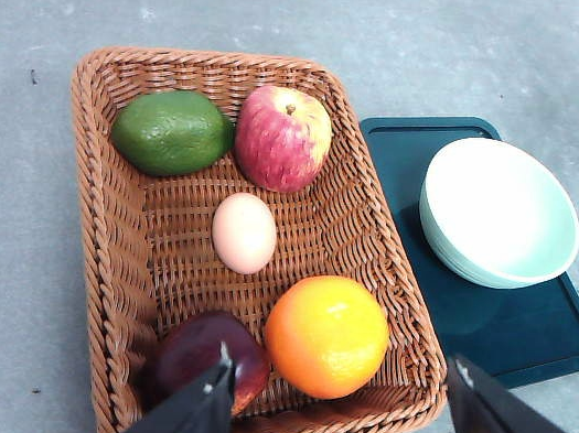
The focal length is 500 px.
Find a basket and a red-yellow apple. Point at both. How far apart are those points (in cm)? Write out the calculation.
Basket: pixel (153, 270), depth ≈ 34.3 cm
Red-yellow apple: pixel (283, 127), depth ≈ 34.7 cm
Gap in the image plane ≈ 13.3 cm
Depth gap = 34.7 - 34.3 = 0.4 cm
Straight-line distance = √(gap in the image plane² + depth gap²) = √(13.3² + 0.4²) = 13.3 cm
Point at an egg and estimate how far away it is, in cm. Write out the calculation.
Position in the image: (242, 223)
Opposite edges: (244, 193), (244, 273)
Size in the image = 273 - 193 = 80 px
True size ≈ 5.8 cm
Distance from the camera = focal length × true size / size in the image = 500 × 5.8 / 80 = 36.2 cm
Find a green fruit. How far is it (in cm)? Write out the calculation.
Position in the image: (171, 132)
Opposite edges: (111, 140), (232, 125)
Size in the image = √((232 - 111)² + (140 - 125)²) = 122 px
True size ≈ 8.2 cm
Distance from the camera = focal length × true size / size in the image = 500 × 8.2 / 122 = 33.6 cm
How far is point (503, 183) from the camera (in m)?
0.46
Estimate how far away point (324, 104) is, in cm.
40.4
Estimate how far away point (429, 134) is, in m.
0.51
